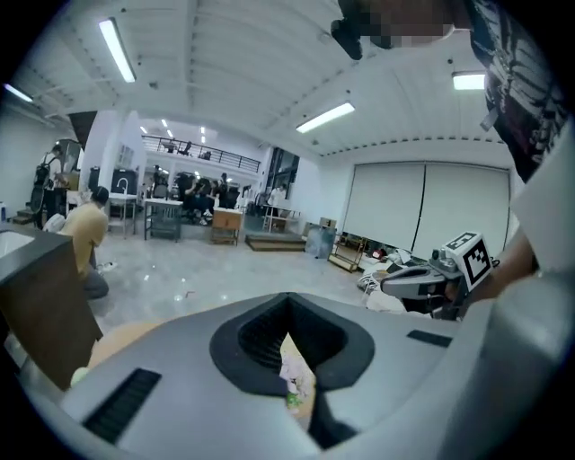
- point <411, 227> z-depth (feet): 6.9
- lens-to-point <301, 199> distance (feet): 15.7
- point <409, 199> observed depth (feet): 7.1
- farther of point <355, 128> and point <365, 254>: point <365, 254>
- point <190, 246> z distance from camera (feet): 7.6
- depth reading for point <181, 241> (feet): 8.0
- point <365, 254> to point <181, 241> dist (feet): 13.1
